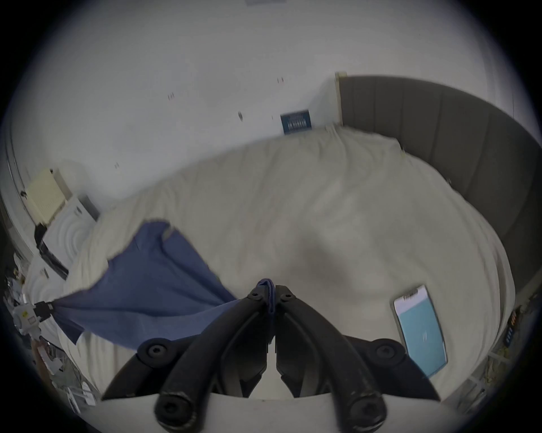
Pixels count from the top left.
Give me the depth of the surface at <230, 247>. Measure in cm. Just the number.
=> 32.9
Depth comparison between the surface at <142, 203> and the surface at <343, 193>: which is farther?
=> surface at <142, 203>
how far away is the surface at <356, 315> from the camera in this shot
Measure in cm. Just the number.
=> 18.8
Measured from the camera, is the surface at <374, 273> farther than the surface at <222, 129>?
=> no
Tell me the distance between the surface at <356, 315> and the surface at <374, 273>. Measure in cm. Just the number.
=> 7.6
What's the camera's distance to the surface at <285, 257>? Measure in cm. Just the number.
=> 28.6
